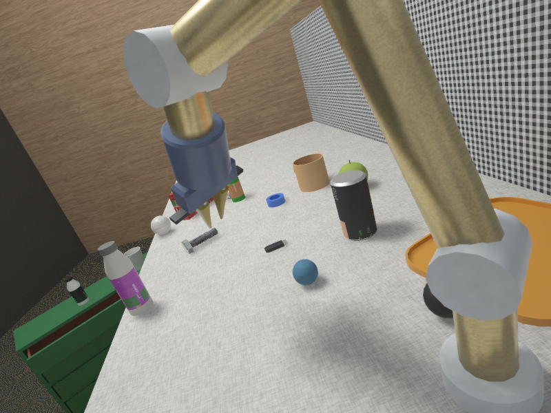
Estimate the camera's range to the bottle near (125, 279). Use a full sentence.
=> Looking through the camera, the bottle near (125, 279) is about 60 cm away.
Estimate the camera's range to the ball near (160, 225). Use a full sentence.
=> Looking through the camera, the ball near (160, 225) is about 95 cm away.
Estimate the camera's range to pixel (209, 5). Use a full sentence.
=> Looking through the camera, pixel (209, 5) is about 25 cm away.
